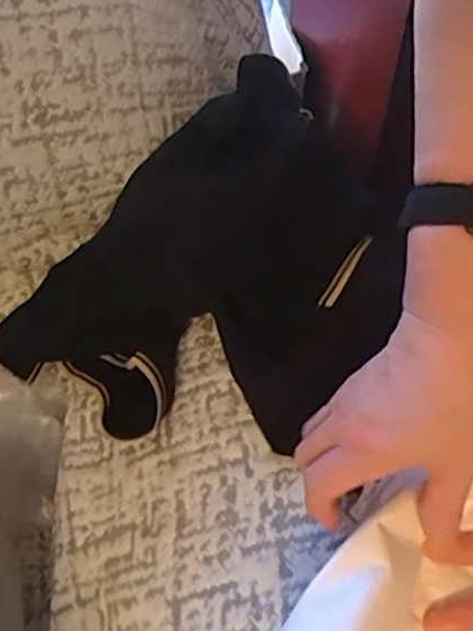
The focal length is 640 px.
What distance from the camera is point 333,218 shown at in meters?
0.55

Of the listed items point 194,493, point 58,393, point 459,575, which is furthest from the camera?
point 58,393

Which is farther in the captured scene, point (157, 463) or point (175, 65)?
point (175, 65)

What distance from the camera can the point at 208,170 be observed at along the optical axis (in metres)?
0.52

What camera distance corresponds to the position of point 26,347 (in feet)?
1.74

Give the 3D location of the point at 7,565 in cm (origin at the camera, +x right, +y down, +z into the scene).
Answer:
(-17.5, 19.0, 49.7)

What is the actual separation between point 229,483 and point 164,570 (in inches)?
2.85

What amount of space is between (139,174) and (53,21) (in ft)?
0.46

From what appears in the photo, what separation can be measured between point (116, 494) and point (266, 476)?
0.12 m

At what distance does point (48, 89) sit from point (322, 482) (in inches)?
13.66

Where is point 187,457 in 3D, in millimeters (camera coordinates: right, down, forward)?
(-38, 106, 493)

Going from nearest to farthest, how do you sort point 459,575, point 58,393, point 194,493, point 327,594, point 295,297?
1. point 327,594
2. point 459,575
3. point 194,493
4. point 295,297
5. point 58,393

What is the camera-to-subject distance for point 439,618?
0.40m

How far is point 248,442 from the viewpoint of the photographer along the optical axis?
0.49 meters

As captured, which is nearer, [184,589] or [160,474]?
[184,589]

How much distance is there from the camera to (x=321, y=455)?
39.6 centimetres

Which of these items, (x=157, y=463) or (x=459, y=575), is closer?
(x=459, y=575)

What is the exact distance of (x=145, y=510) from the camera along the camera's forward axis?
19.18 inches

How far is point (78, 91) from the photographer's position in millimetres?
495

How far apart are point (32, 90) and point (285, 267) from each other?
0.800 feet

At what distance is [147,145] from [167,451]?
0.26 metres

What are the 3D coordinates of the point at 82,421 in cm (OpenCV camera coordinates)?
(-13.1, 9.0, 55.0)

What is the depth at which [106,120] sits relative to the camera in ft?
1.70
